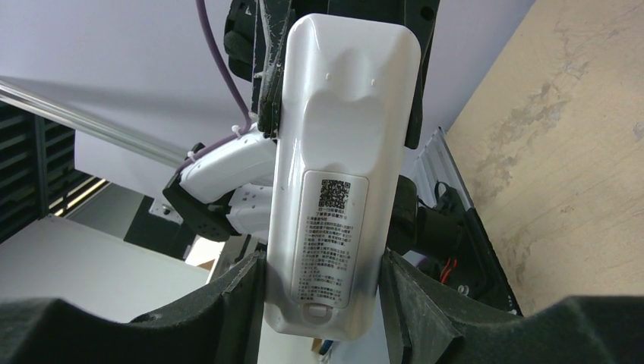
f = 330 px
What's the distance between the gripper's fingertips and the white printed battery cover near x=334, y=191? approx. 1.5 inches
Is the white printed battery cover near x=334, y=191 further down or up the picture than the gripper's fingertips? up
